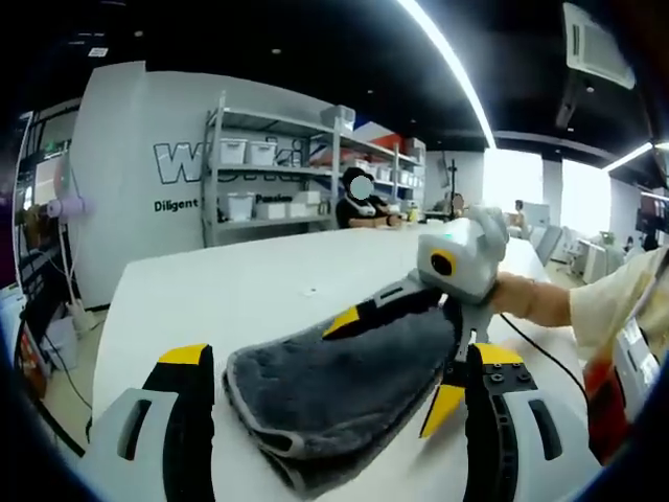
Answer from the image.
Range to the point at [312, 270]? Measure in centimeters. Close to 63.2 centimeters.
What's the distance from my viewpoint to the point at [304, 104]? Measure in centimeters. That's 282.5 centimeters.
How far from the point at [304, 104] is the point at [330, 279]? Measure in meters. Roughly 3.270 meters.
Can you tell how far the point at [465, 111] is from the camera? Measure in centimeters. About 322.5 centimeters from the camera.
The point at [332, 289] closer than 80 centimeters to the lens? yes
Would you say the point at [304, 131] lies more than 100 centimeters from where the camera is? yes
